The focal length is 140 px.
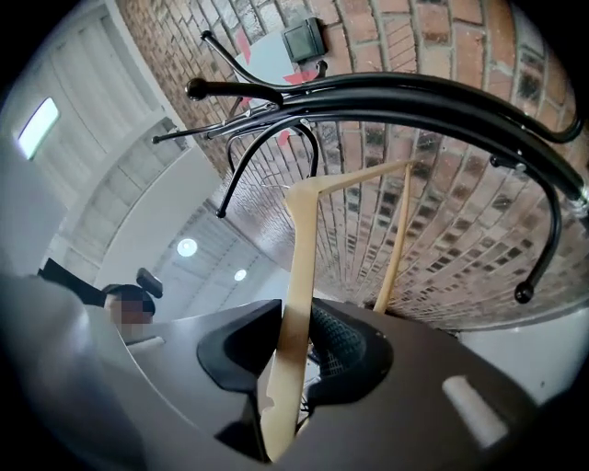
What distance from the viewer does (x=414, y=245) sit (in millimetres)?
452

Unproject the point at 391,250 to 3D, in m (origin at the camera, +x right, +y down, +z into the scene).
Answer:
(0.440, 0.078, 0.574)

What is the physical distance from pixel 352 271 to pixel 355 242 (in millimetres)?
510

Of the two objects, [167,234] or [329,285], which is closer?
[167,234]

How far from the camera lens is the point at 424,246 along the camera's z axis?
0.421 meters

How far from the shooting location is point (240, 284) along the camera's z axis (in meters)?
5.493

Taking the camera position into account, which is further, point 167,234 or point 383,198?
point 167,234

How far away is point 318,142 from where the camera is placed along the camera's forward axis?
0.369m

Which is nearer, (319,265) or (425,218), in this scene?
(425,218)

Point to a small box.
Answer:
[304, 41]

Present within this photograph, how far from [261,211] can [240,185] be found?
29.5cm

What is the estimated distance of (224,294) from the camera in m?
5.083

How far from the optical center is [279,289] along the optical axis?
537.2cm

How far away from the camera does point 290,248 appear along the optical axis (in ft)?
5.916

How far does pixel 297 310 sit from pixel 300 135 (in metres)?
0.460

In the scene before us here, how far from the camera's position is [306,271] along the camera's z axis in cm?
11.0

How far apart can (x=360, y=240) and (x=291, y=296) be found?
657 millimetres

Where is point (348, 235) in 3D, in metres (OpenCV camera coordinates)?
(0.271, 0.011, 0.709)

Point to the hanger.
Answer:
[299, 268]
